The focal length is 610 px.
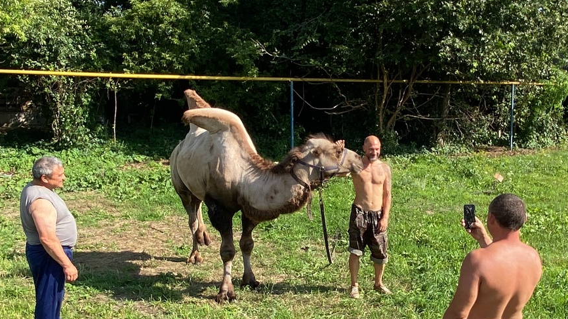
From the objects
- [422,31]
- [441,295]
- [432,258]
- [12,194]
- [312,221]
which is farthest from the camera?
[422,31]

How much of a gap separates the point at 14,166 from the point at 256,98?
566 cm

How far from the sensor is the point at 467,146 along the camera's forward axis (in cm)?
1592

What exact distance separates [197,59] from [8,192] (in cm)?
579

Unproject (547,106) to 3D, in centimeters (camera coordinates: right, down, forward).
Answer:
(735, -147, 1631)

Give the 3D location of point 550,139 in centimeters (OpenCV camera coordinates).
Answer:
(781, -57, 1711)

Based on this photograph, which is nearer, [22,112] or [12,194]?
[12,194]

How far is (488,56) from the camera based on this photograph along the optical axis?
45.7ft

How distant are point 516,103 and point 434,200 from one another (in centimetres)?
770

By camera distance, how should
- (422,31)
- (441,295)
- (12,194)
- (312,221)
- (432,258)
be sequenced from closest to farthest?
(441,295)
(432,258)
(312,221)
(12,194)
(422,31)

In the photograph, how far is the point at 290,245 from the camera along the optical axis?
7.83m

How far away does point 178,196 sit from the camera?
10953 mm

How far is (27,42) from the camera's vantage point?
47.7 feet

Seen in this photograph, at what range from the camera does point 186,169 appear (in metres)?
6.80

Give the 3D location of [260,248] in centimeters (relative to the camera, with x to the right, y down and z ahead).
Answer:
(-27, 114, 772)

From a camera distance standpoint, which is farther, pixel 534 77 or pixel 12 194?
pixel 534 77

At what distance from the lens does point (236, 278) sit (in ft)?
21.5

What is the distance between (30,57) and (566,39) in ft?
45.0

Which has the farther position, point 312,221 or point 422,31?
point 422,31

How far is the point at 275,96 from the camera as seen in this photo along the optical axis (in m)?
15.7

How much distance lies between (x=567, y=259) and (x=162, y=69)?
11.1m

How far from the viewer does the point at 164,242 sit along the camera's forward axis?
8226mm

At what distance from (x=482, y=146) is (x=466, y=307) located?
1461 cm
